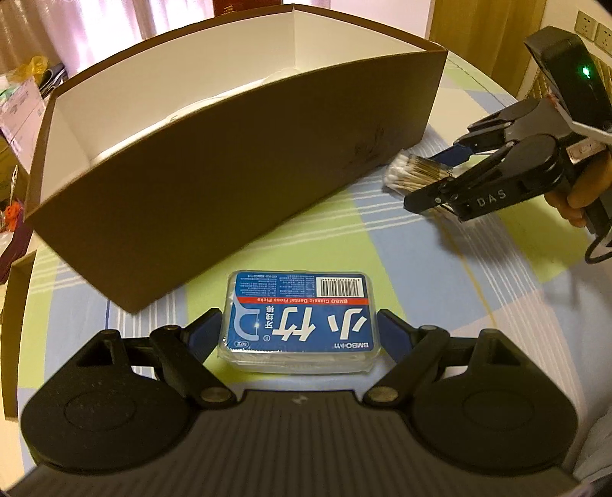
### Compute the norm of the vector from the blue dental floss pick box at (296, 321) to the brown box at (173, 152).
104 millimetres

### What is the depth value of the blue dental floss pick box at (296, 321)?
140 millimetres

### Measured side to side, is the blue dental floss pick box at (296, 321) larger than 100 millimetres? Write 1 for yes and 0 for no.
0

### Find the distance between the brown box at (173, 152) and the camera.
124 millimetres

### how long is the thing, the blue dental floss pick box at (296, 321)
79 millimetres

